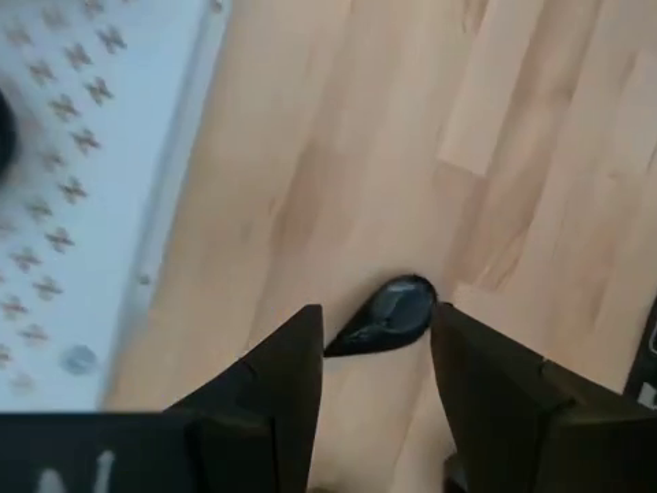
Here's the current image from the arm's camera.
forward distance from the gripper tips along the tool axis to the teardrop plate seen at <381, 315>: 0.17 m
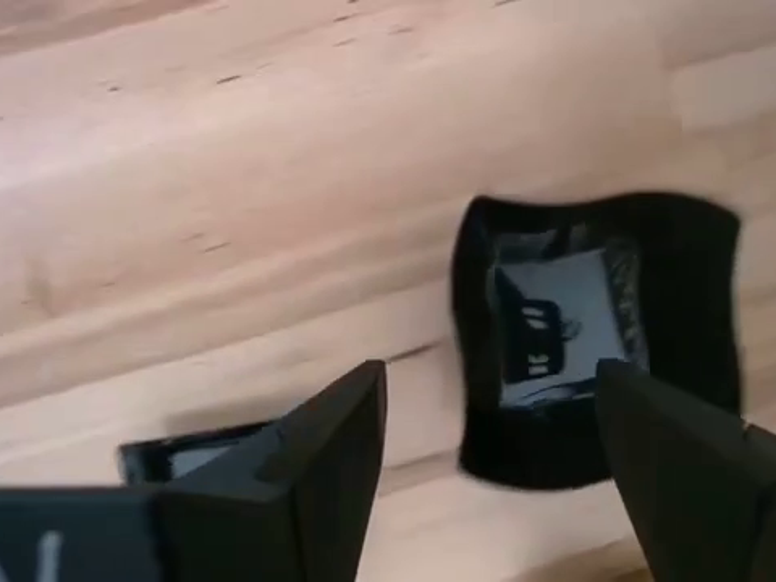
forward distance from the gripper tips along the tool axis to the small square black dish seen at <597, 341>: 0.07 m
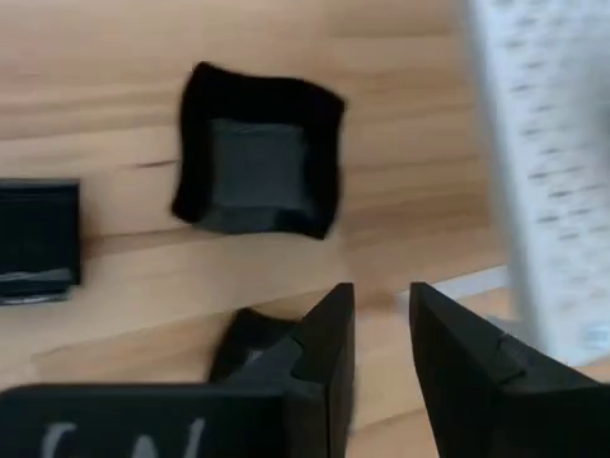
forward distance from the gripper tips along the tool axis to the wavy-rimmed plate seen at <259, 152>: 0.16 m
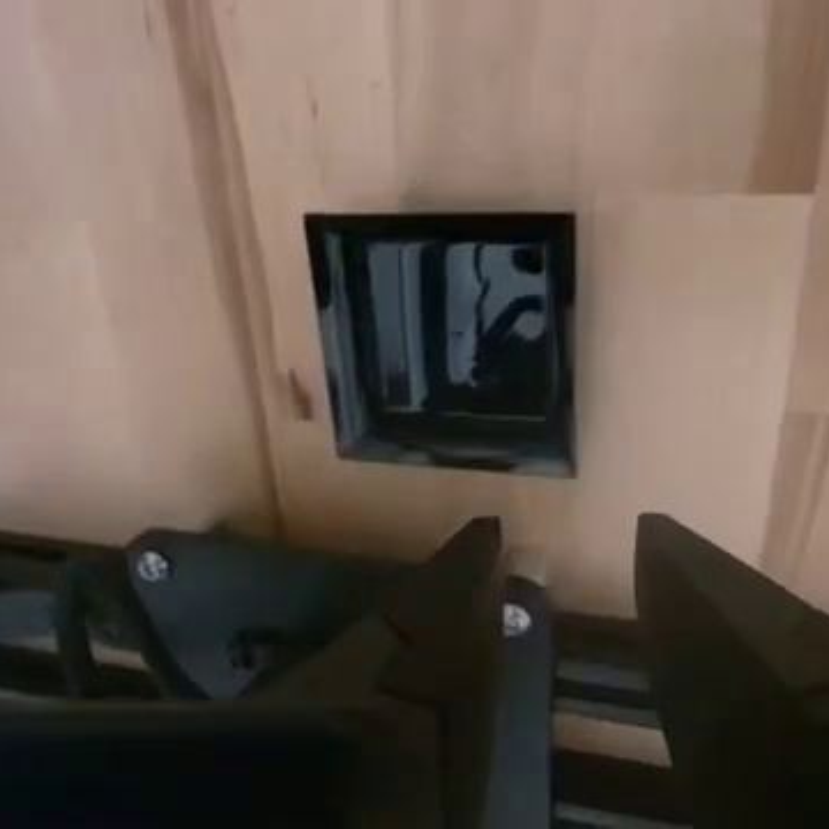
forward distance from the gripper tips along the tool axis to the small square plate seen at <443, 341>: 0.07 m
